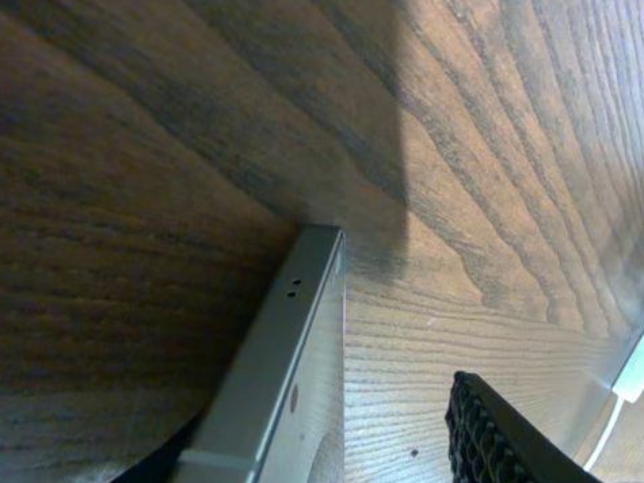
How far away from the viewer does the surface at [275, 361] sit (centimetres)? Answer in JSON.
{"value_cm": 6.3}
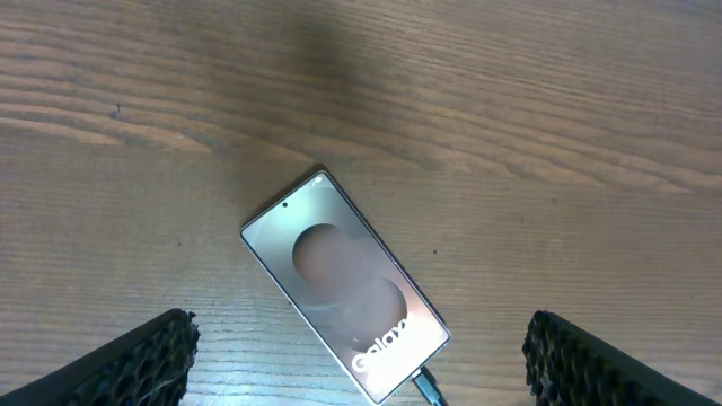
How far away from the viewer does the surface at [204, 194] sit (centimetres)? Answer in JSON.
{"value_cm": 26.5}
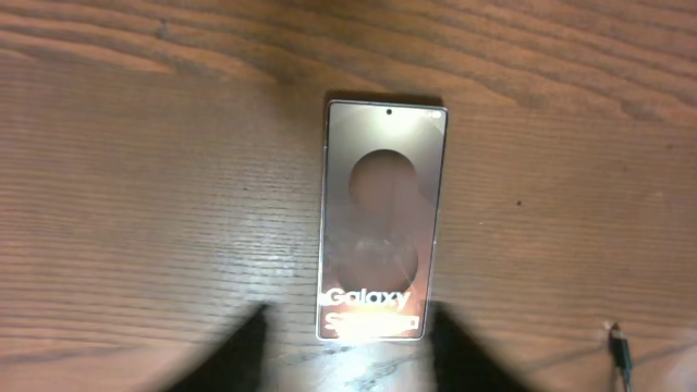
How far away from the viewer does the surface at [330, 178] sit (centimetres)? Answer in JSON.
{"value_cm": 22.5}
